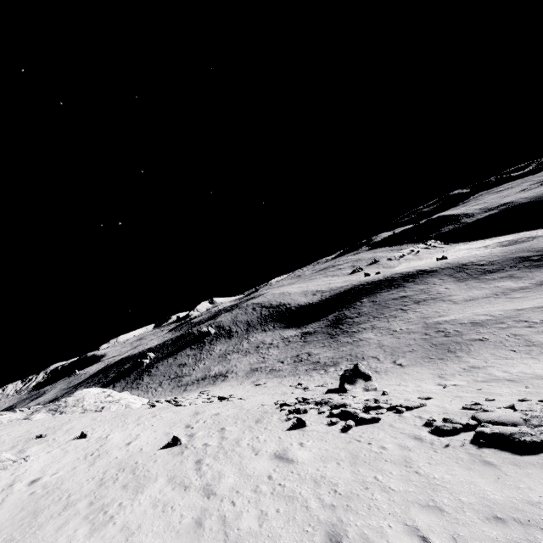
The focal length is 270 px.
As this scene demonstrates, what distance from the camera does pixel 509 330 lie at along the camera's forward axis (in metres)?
27.3

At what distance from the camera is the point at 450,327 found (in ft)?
109

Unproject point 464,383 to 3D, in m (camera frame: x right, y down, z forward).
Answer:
(14.56, 8.42, 20.48)

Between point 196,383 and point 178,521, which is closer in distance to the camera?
point 178,521

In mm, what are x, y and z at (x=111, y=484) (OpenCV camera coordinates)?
(-6641, 8860, 11273)

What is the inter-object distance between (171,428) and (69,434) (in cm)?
763

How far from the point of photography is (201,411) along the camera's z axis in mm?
21781

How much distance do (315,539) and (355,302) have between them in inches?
2686

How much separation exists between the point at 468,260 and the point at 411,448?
237 feet

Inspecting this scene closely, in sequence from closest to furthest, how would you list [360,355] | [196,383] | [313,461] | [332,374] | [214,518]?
1. [214,518]
2. [313,461]
3. [332,374]
4. [360,355]
5. [196,383]

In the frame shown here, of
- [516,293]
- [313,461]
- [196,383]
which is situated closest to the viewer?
[313,461]

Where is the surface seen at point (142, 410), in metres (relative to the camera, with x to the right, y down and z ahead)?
(-11.71, 12.56, 24.58)

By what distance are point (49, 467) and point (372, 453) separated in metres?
15.7

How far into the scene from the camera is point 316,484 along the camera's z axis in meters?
9.31

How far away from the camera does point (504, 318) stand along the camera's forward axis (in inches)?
1212

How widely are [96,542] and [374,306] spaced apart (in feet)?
195

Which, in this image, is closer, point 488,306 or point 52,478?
point 52,478

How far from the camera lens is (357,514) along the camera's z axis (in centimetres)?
770

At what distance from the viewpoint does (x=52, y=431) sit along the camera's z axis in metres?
19.7

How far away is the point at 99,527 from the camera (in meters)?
8.80

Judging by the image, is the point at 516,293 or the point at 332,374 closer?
the point at 332,374

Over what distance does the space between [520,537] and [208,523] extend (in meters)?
8.04

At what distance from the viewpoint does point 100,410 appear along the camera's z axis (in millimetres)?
25375
